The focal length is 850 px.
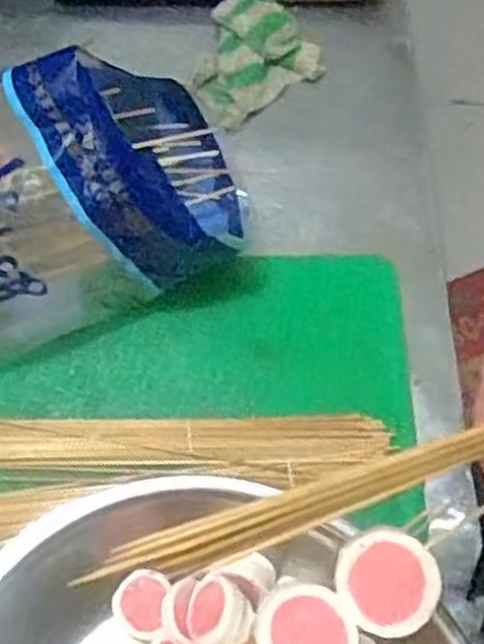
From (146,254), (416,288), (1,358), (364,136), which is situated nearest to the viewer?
(146,254)

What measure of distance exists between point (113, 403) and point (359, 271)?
8.30 inches

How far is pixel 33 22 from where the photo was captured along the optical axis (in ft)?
2.533

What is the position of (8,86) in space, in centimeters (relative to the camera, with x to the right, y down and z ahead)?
(-13.4, -13.5, 47.1)

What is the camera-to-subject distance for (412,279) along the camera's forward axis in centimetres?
68.4

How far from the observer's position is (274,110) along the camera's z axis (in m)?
0.730

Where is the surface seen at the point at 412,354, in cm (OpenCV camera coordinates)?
(12.6, 2.3, 65.7)

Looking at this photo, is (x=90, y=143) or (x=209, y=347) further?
(x=209, y=347)

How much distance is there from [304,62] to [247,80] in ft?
0.181

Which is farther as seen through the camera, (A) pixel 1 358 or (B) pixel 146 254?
(A) pixel 1 358

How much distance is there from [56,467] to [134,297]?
5.06 inches

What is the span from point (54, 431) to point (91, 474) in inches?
1.58

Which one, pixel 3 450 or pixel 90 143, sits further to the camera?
pixel 3 450

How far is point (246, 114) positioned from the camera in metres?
0.723

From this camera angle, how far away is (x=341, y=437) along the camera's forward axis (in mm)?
608

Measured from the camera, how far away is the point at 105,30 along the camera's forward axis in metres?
0.782

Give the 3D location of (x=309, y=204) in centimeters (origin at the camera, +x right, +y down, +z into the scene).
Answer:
(5.6, -9.9, 71.3)

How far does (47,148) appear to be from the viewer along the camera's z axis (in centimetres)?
47.8

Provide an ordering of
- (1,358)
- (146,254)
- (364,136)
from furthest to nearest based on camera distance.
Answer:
(364,136), (1,358), (146,254)

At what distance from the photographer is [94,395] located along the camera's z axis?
62.6 centimetres

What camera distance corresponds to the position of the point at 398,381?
25.58 inches

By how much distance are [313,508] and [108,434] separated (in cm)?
31.8

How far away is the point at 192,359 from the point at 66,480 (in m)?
0.124
